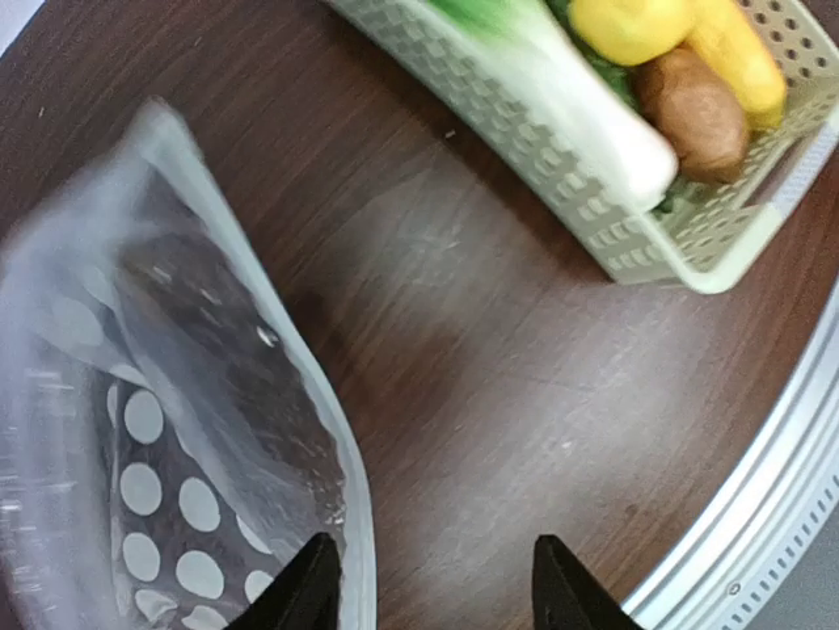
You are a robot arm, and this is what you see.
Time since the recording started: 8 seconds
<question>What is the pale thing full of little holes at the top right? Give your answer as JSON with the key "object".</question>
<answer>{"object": "basket"}</answer>
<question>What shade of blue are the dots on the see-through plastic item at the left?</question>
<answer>The dots are white, not blue.</answer>
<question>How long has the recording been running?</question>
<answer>8 seconds</answer>
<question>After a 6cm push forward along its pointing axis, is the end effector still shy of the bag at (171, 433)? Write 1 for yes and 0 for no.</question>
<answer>1</answer>
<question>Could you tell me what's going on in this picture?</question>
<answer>A see-through, spotted plastic bag lies on a dark wooden surface near a pale basket of what look like fruit and vegetables, with two black gripper fingers at the bottom edge.</answer>
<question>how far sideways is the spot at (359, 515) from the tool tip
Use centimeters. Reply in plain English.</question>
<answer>To be in line with the spot at (359, 515), the fingertips should slide 4.2cm left.</answer>
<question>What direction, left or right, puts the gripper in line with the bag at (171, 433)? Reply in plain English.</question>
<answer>To line up with the bag at (171, 433), the gripper must shift left.</answer>
